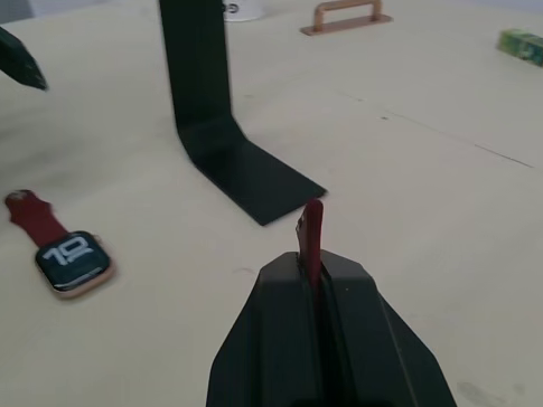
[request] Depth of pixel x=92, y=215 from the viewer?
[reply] ~29.0 centimetres
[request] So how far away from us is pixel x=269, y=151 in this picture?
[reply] ~35.7 centimetres
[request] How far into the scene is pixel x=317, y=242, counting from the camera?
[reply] ~8.4 centimetres
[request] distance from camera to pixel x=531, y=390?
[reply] ~18.3 centimetres
